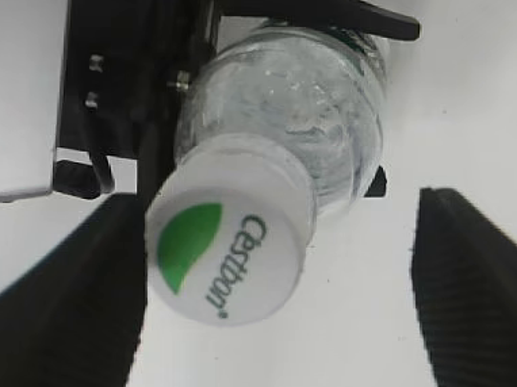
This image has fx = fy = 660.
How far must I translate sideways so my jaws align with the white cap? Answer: Left by 0.8 cm
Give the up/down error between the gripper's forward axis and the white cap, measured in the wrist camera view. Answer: Up by 0.8 cm
